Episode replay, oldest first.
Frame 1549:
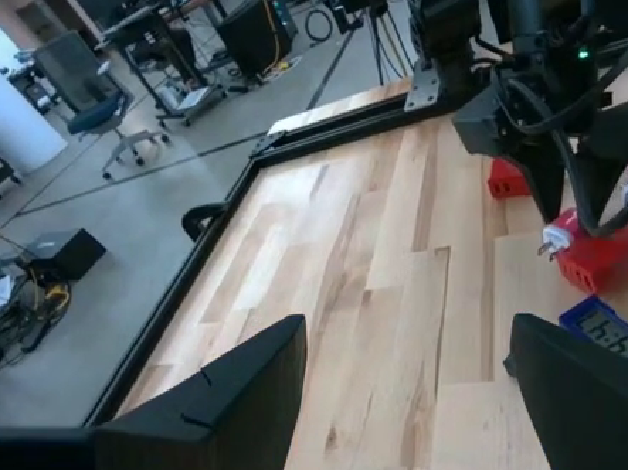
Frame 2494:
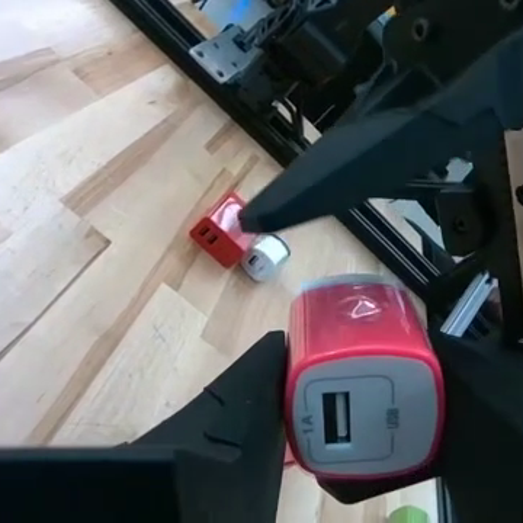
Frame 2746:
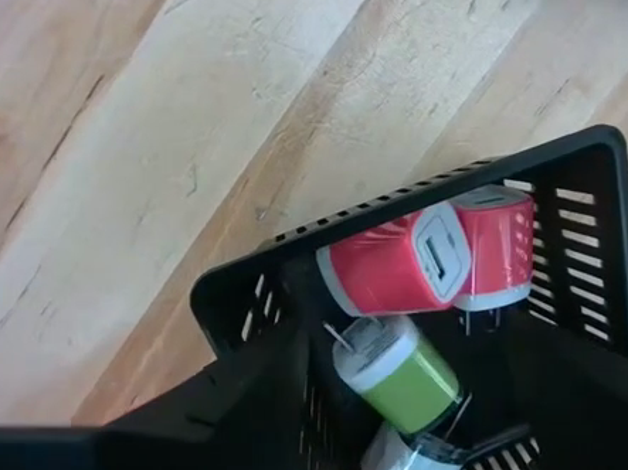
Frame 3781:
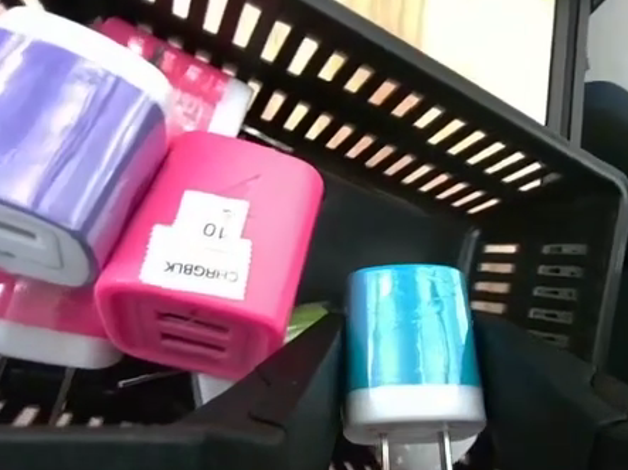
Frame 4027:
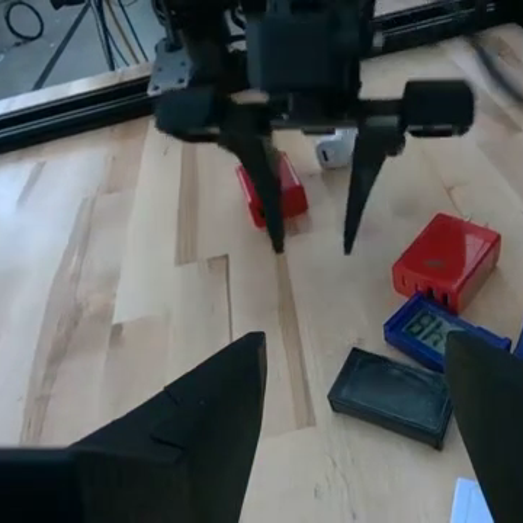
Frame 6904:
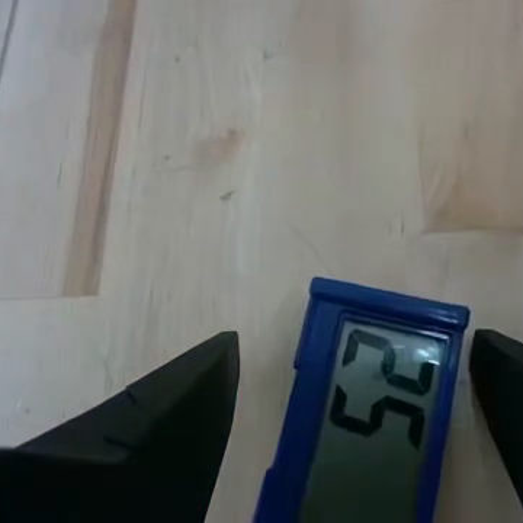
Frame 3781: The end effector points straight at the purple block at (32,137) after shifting 59 mm to the left and 48 mm up.
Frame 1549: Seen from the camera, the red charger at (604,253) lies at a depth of 346 mm.
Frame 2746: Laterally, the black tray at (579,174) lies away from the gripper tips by 49 mm to the right.
